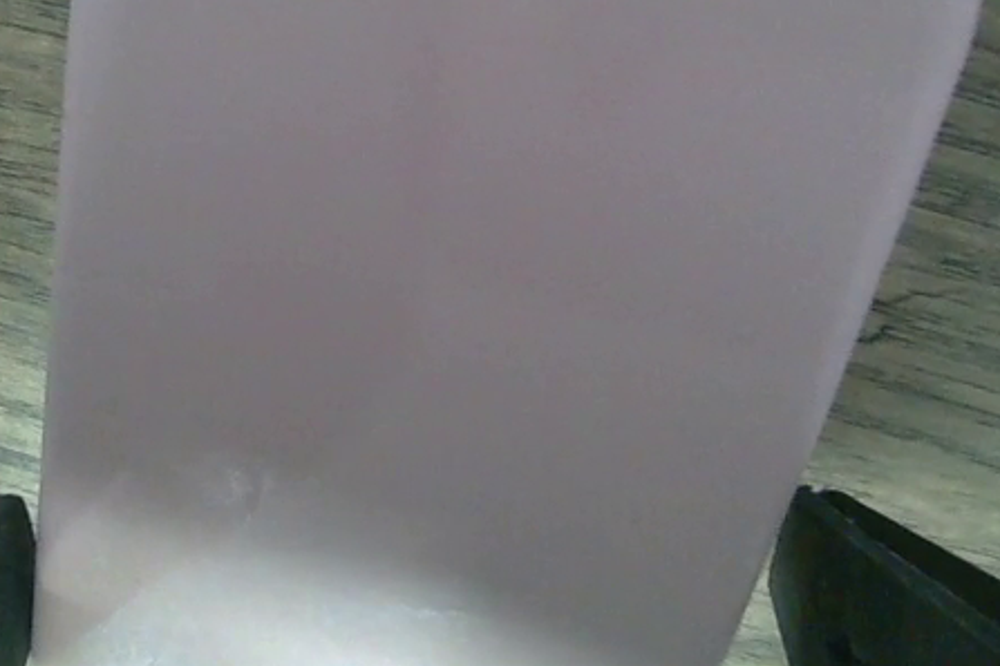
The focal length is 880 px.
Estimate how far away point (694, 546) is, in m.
0.076
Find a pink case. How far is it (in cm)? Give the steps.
Position in the image: (517, 56)
Edges: (58, 222), (877, 273)
Size in pixels = √((877 − 58)² + (273 − 222)²) = 821 px
Actual size ≈ 6.7 cm
Depth = focal length × actual size ÷ size in pixels = 880 × 6.7 ÷ 821 = 7.2 cm
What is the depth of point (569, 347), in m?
0.072
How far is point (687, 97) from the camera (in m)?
0.065
